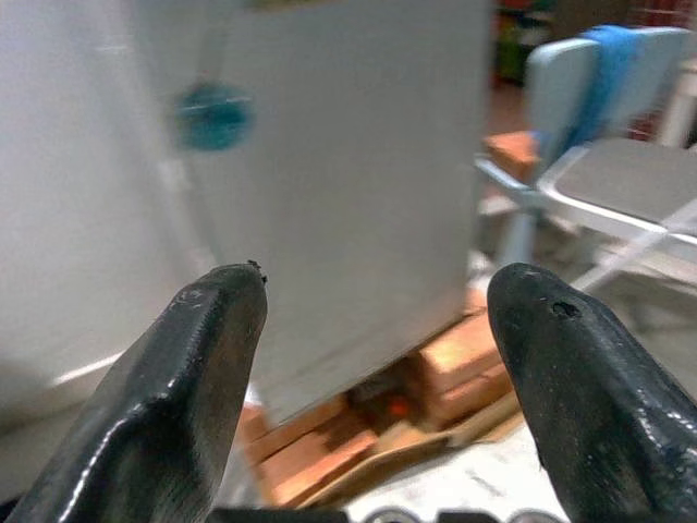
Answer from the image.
Question: How far from pixel (229, 227) is pixel (276, 450)?
A: 101 cm
B: 53 cm
C: 28 cm
D: 190 cm
Answer: B

Question: Looking from the camera, how much further away is pixel (550, 159) than pixel (229, 227)?
A: 58 cm
B: 105 cm
Answer: A

Question: How far apart are pixel (377, 483) and pixel (499, 329) in real space, point to point?
A: 87 cm
B: 41 cm
Answer: A

Question: How far away from the viewer does pixel (445, 421) sit?
A: 19 cm
B: 53 cm
C: 31 cm
D: 89 cm
Answer: D

Question: Pixel (377, 483) is how far from the camera?
A: 170 cm
B: 121 cm
C: 85 cm
Answer: C

Question: What is the Euclidean distance between pixel (602, 83) and pixel (550, 159)?
A: 30 cm
B: 20 cm
Answer: B

Question: Quick one: depth of pixel (602, 83)?
A: 23 cm
B: 192 cm
C: 94 cm
D: 46 cm
Answer: C

Question: What depth would a depth sensor at the camera report for pixel (499, 329)?
A: 6 cm
B: 10 cm
Answer: B

